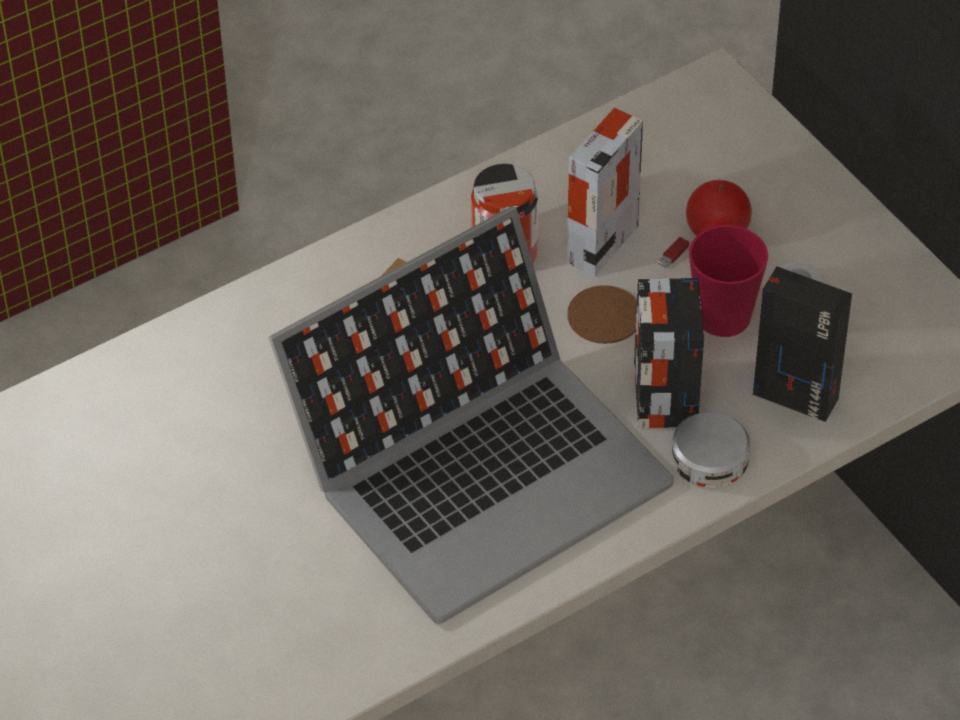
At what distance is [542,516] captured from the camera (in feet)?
10.623

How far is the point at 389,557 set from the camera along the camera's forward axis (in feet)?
10.513

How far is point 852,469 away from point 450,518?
41.53 inches

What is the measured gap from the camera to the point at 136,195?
4.363 metres

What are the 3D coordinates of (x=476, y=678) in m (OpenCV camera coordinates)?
(-0.005, 0.422, 3.973)

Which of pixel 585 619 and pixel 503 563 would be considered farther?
pixel 585 619

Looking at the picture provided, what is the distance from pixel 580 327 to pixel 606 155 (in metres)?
0.204

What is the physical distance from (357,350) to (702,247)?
42.9cm

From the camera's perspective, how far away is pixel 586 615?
4.037 meters

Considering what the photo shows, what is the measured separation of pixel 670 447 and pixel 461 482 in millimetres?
238

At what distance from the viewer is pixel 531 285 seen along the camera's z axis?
131.14 inches

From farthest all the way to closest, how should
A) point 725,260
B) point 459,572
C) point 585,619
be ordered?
point 585,619
point 725,260
point 459,572

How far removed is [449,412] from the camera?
10.894ft

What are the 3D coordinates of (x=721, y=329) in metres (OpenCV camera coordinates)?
(0.274, -0.035, 3.403)

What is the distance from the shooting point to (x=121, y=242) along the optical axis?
441.3cm

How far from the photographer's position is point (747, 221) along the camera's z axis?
3.474 meters

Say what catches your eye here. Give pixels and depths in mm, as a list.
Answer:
- can (710, 450): 3265 mm
- cup (727, 276): 3430 mm
